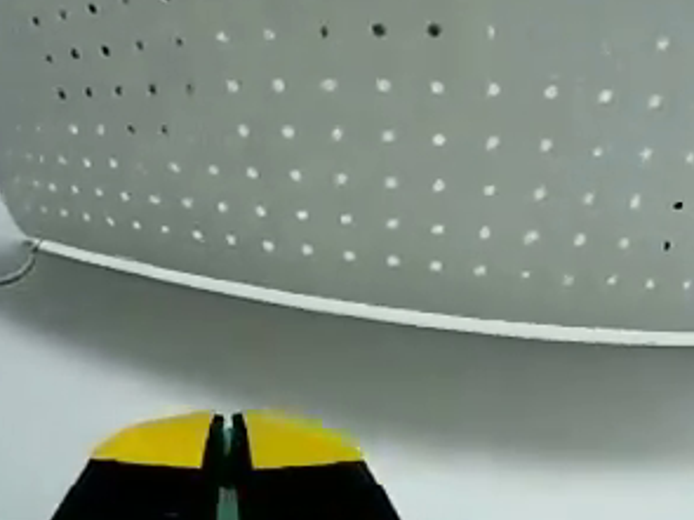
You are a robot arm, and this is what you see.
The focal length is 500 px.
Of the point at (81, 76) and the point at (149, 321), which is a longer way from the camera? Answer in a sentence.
The farther one is the point at (149, 321).

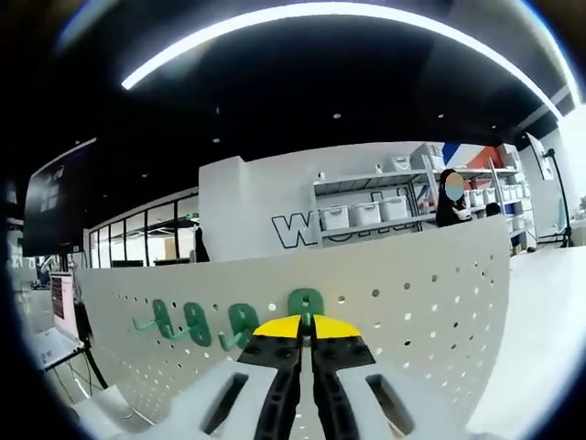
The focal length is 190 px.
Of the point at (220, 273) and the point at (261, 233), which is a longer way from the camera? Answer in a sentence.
The farther one is the point at (261, 233).

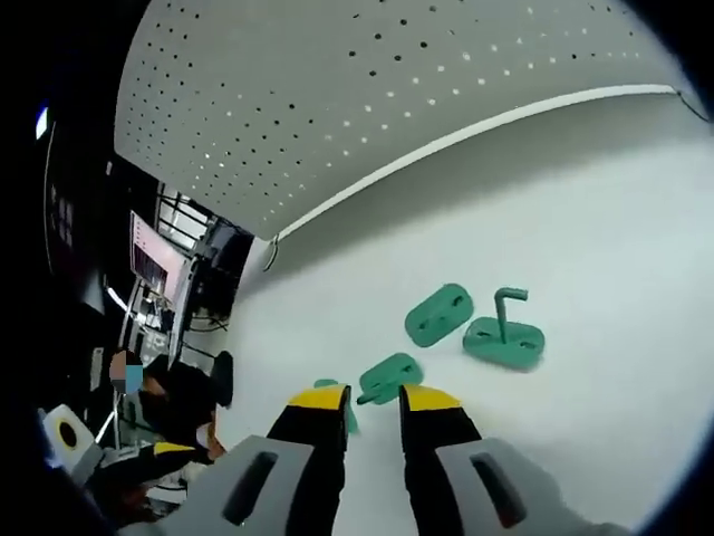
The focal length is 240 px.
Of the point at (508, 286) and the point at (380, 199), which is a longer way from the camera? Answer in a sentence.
The farther one is the point at (380, 199).

